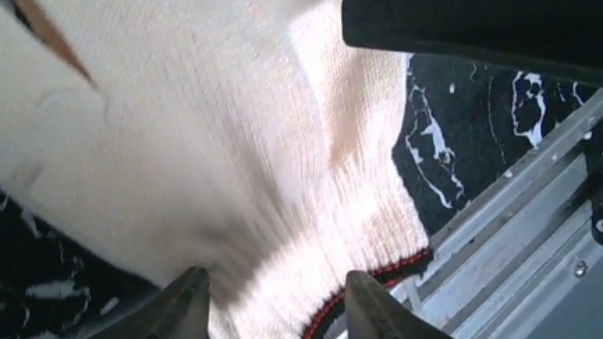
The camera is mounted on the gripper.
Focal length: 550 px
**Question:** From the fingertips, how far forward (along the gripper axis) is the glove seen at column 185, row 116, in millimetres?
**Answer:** 27 mm

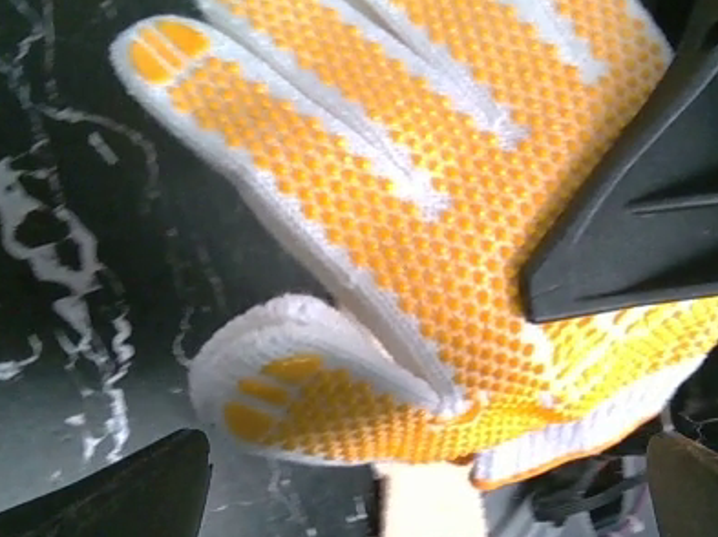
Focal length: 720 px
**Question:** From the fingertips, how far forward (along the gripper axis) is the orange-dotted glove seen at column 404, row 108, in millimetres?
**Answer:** 64 mm

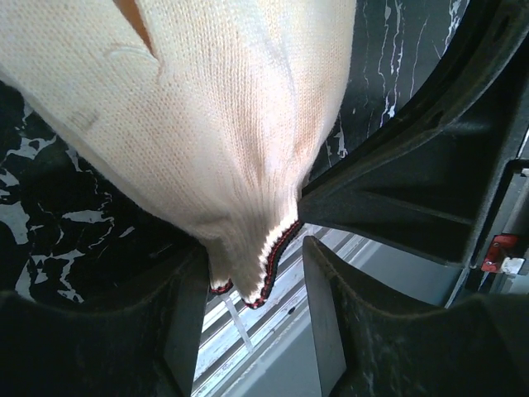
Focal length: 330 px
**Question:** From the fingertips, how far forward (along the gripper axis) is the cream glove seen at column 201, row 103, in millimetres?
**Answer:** 8 mm

